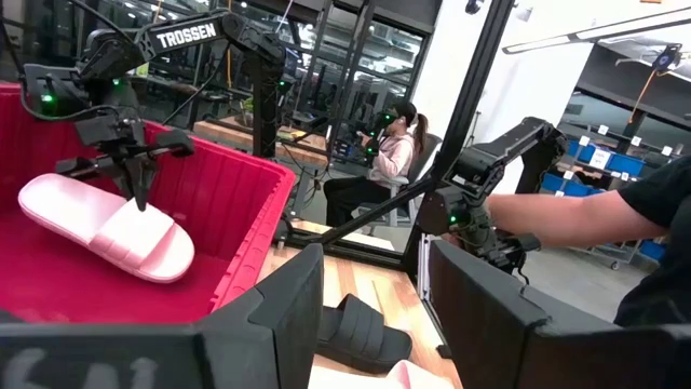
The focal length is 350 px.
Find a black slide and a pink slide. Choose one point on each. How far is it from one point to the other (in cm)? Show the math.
Black slide: at (361, 344), depth ~ 48.6 cm
Pink slide: at (137, 239), depth ~ 51.4 cm
Gap in the image plane ~ 35.9 cm
Depth gap = 51.4 - 48.6 = 2.8 cm
Straight-line distance = sqrt(gap in the image plane**2 + depth gap**2) = sqrt(35.9**2 + 2.8**2) = 36.0 cm
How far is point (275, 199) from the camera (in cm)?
45.9
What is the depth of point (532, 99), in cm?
469.7
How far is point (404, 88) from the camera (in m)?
4.94
